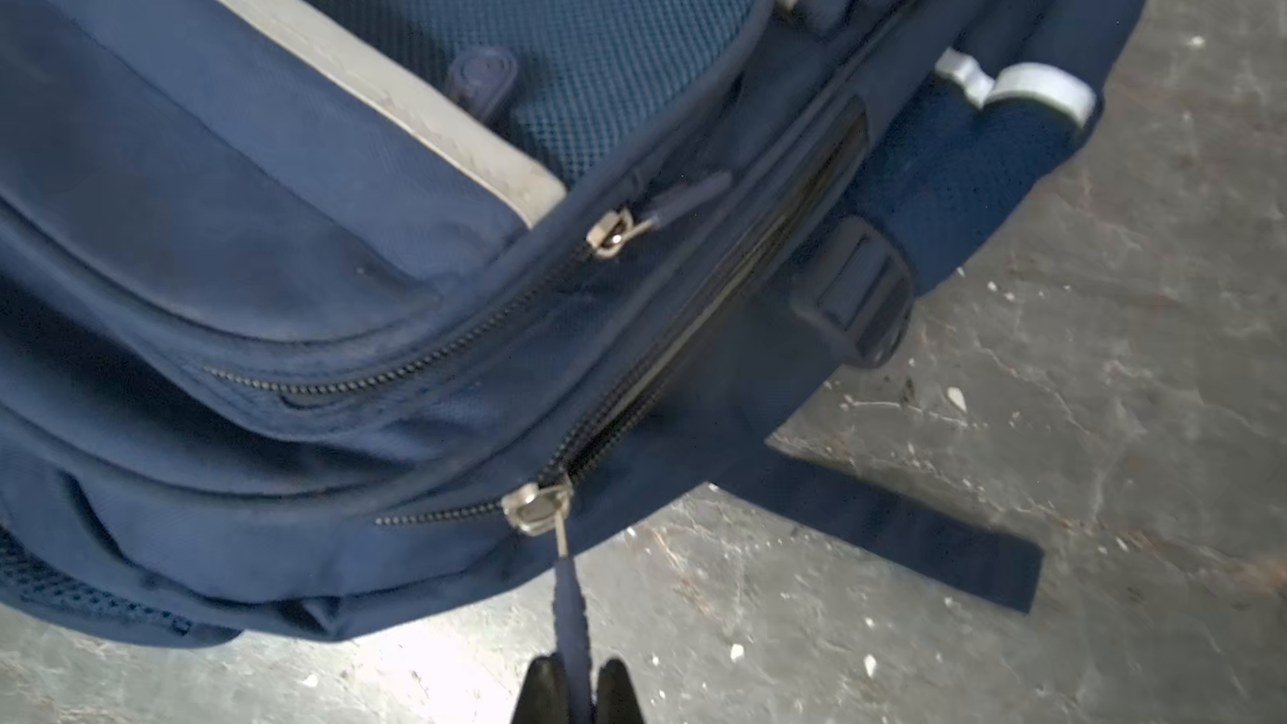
**Question:** Nudging the bag at pixel x=372, y=226 so it sits further from the image's vertical centre line means moving it which way, left or right? Answer in JSON.
**Answer:** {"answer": "left"}

**Question:** With the gripper at the image centre, which of its sides is less likely to bump the bag at pixel x=372, y=226, right or left? Answer in JSON.
**Answer:** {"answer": "right"}

